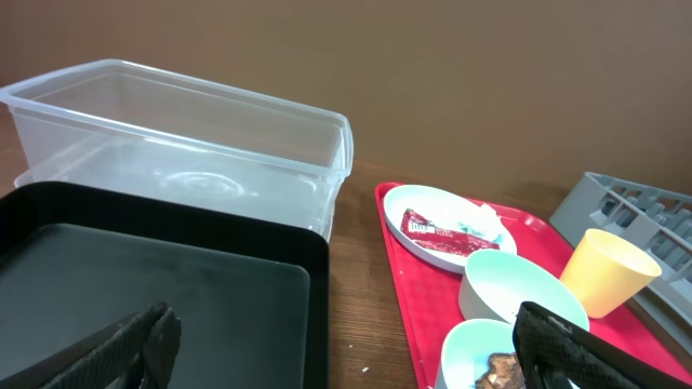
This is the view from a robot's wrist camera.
Seen from the camera, the spot at (264,291) lies at a depth of 0.317 meters.
Between the spot at (75,363) and the spot at (190,236), the more distant from the lens is the spot at (190,236).
The Euclidean distance from the spot at (190,236) to the spot at (222,173) measures 0.069 meters.
A string stretched from the spot at (483,345) to the spot at (503,205) would measure 0.342 meters.
Relative to the camera, the spot at (483,345) sits at a depth of 0.290 meters.
Looking through the camera, the spot at (248,331) is about 0.277 meters away.
The estimated depth of the spot at (503,205) from the camera is 0.580 meters.
In this image, the depth of the spot at (222,173) is roughly 0.332 meters.
